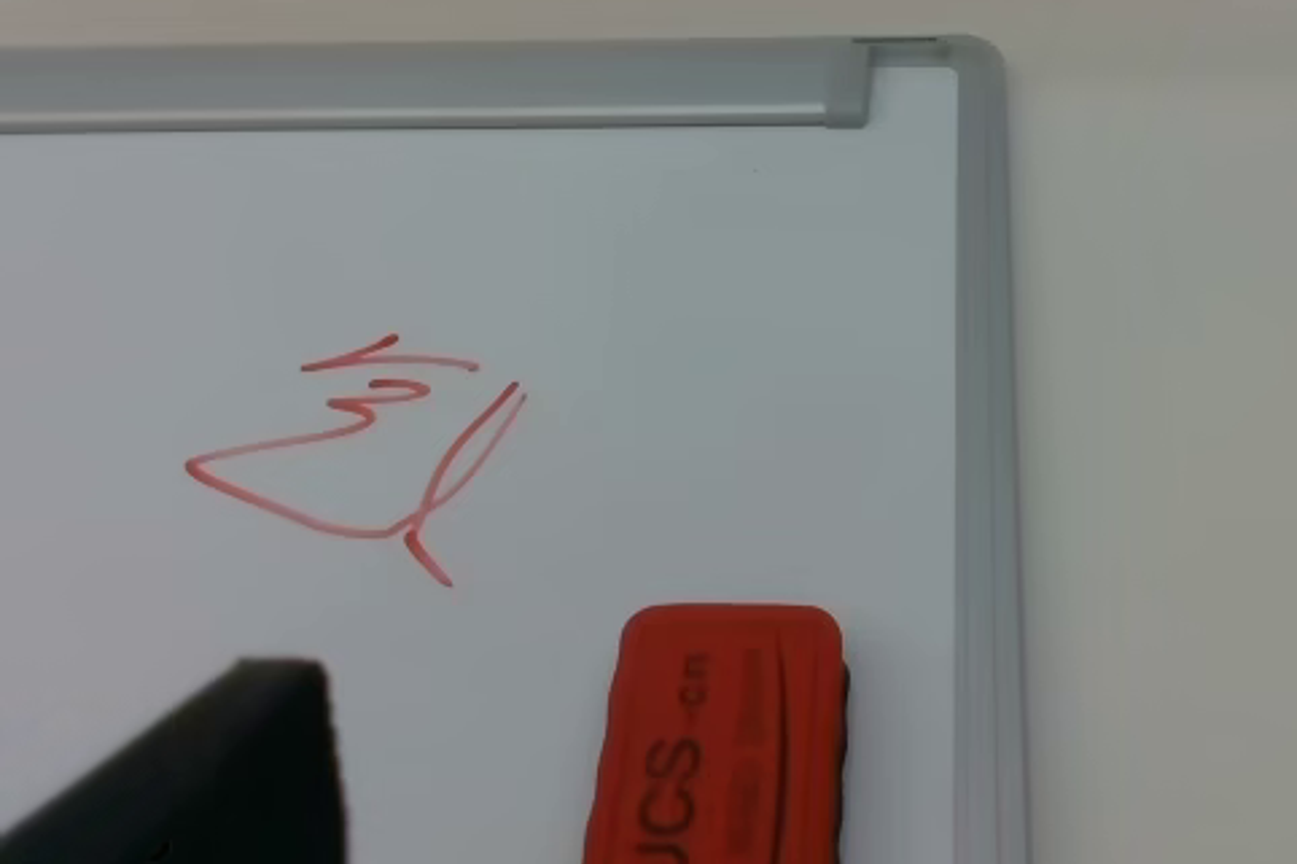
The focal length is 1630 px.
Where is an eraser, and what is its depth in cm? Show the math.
Pixel: (706, 773)
Endpoints: (598, 772), (840, 784)
Size in pixels = √((840 − 598)² + (784 − 772)²) = 242 px
Real size ≈ 5.7 cm
Distance from the camera = focal length × real size ÷ size in pixels = 1630 × 5.7 ÷ 242 = 38.4 cm
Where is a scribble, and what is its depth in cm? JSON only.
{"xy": [410, 531], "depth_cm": 47.0}
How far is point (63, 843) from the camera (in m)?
0.091
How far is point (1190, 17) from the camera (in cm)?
63.3
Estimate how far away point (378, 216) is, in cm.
56.6
